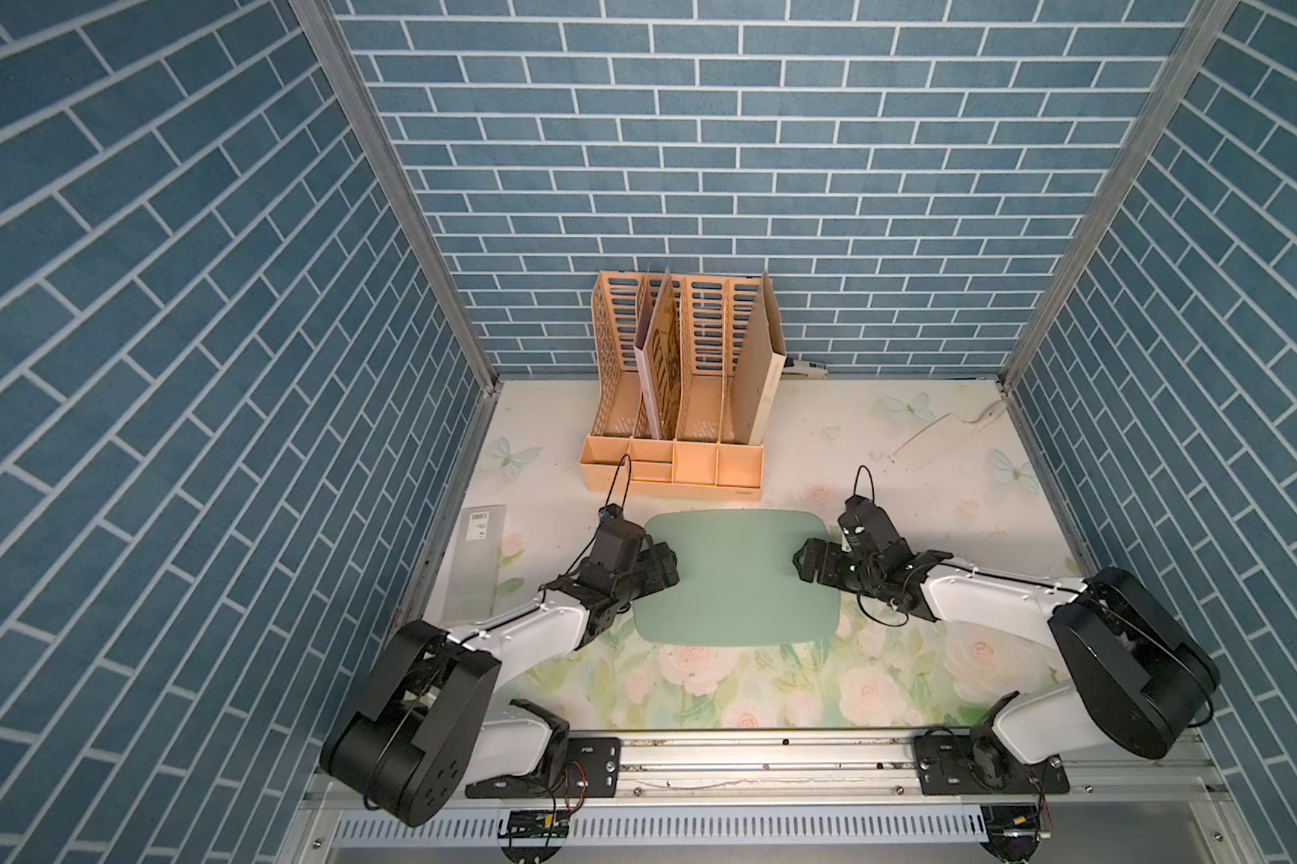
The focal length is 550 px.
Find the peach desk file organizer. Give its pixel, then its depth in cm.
(681, 389), 106.2 cm
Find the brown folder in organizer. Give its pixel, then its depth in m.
(660, 385), 0.959 m
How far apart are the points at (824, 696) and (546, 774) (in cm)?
39.6
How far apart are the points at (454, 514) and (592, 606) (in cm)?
52.9
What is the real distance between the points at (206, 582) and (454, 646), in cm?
33.3
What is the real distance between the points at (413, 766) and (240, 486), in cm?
43.2
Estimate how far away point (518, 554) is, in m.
0.96
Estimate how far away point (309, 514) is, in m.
0.74
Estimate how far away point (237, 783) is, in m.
0.64
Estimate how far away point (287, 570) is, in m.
0.70
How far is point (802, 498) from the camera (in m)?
1.04
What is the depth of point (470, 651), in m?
0.47
